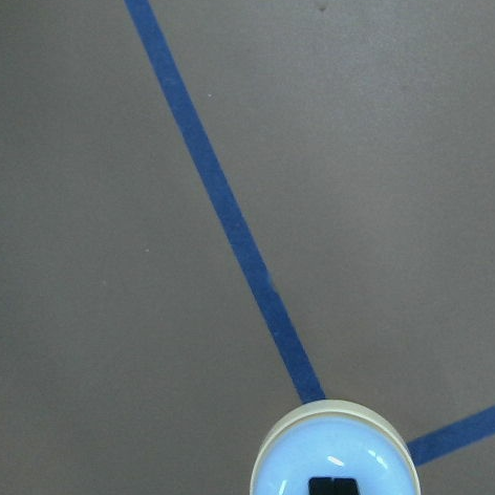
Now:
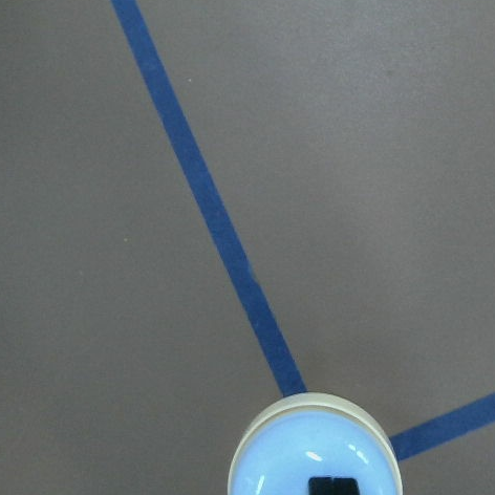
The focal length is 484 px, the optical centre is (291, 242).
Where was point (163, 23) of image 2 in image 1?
[183, 40]
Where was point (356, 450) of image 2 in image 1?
[375, 455]
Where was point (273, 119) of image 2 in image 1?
[290, 132]
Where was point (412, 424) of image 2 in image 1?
[429, 430]
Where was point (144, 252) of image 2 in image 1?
[165, 262]
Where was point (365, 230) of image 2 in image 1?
[381, 240]
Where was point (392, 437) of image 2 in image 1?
[409, 443]
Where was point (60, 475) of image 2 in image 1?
[84, 481]
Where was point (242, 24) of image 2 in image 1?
[260, 41]
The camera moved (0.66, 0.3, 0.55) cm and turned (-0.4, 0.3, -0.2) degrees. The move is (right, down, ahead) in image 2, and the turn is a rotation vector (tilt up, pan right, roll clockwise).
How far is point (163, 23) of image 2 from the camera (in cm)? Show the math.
Same point in image 1: (183, 40)
Lens distortion: small
Corrected for the turn = (183, 40) rotated by (0.4, -0.3, 0.2) degrees = (181, 35)
Disparity in x = 181 - 163 = 18 px
Pixels from centre = 181 - 291 = -110 px
Depth = (focal length × move right - pixels from centre × move ahead) / disparity = (484 × 0.66 - (-110) × 0.55) / 18 = (319.44 - (-60.5)) / 18 = 379.94 / 18 = 21.1 cm
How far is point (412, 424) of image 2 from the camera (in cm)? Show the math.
Same point in image 1: (429, 430)
Lens distortion: small
Corrected for the turn = (429, 430) rotated by (0.4, -0.3, 0.2) degrees = (425, 426)
Disparity in x = 425 - 412 = 13 px
Pixels from centre = 425 - 291 = 134 px
Depth = (focal length × move right - pixels from centre × move ahead) / disparity = (484 × 0.66 - 134 × 0.55) / 13 = (319.44 - 73.7) / 13 = 245.74 / 13 = 18.9 cm
